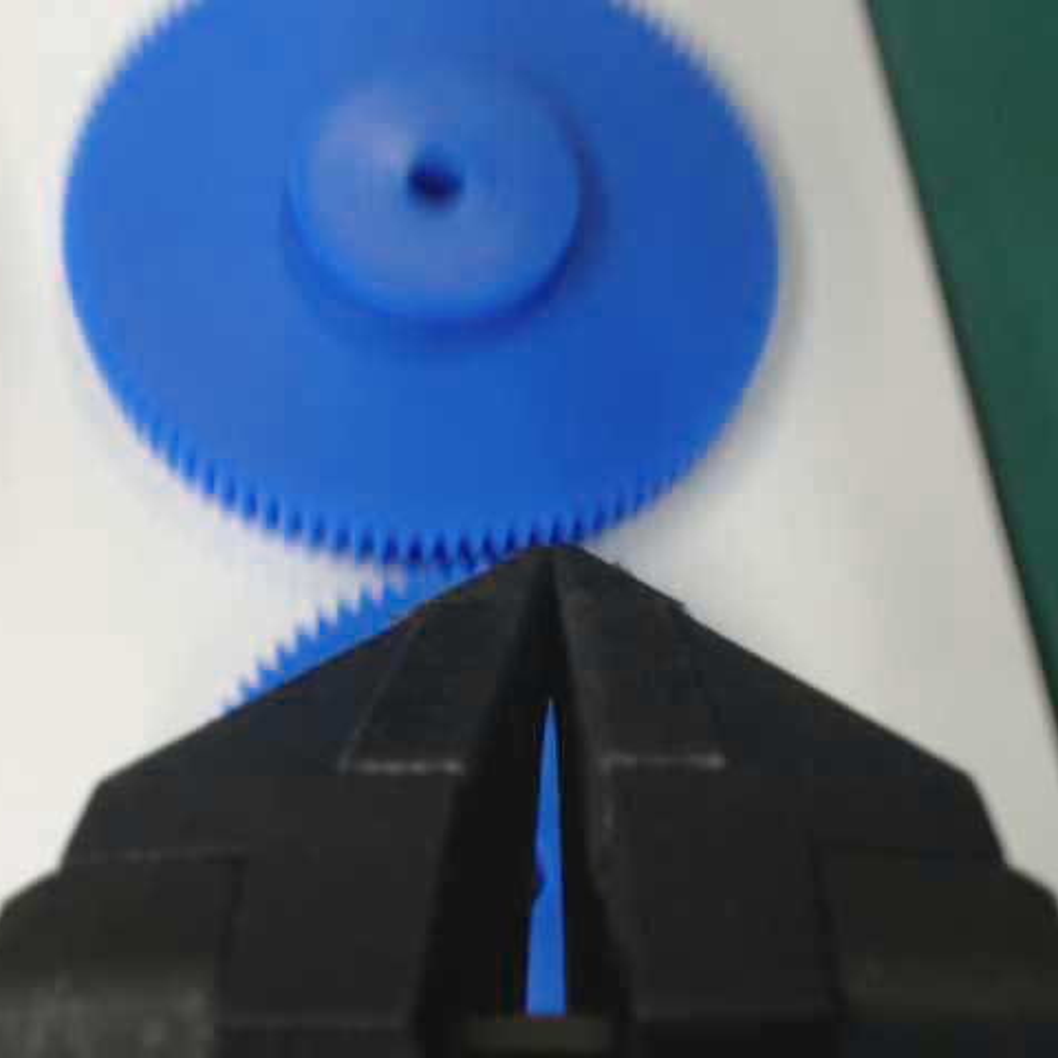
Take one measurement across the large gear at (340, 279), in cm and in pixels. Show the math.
Real span ≈ 15.6 cm
Endpoints: (69, 279), (774, 279)
Apparent span = 774 − 69 = 705 px
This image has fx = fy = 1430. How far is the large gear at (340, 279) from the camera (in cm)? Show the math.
Distance = focal length × real span ÷ apparent span = 1430 × 15.6 ÷ 705 = 31.6 cm
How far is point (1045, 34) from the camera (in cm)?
38.5
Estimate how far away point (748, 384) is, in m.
0.323
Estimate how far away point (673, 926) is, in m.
0.073
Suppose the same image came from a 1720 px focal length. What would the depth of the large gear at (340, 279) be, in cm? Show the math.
Distance = focal length × real span ÷ apparent span = 1720 × 15.6 ÷ 705 = 38.1 cm
